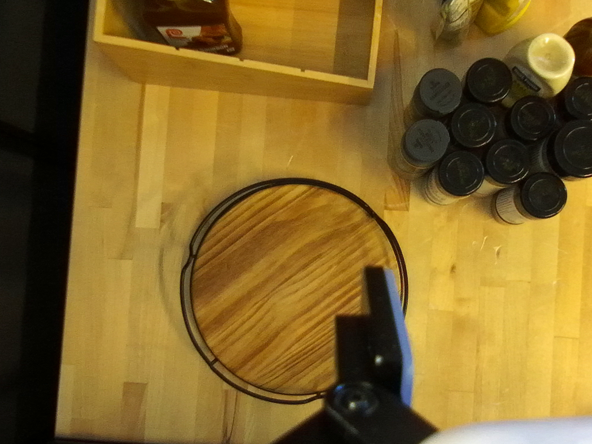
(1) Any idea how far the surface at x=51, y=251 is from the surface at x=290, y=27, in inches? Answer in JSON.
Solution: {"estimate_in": 20.5}
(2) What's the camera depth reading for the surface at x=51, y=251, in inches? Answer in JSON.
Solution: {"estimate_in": 36.6}
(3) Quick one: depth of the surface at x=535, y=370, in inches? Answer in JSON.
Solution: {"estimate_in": 25.6}
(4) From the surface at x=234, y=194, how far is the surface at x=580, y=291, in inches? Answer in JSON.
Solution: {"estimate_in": 15.8}
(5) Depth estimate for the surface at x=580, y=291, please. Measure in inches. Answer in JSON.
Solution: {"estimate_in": 25.7}
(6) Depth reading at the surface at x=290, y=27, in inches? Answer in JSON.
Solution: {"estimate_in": 26.8}
